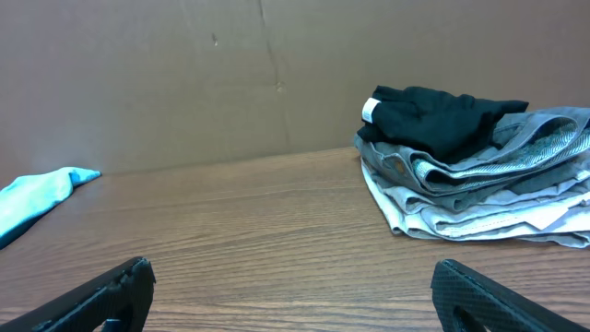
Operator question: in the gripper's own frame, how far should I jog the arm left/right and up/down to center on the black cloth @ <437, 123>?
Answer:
Right 18.0 cm, down 3.6 cm.
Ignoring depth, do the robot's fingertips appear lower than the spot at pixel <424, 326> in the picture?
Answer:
No.
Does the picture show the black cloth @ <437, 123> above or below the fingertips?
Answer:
Above.
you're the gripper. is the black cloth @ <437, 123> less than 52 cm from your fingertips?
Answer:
Yes.
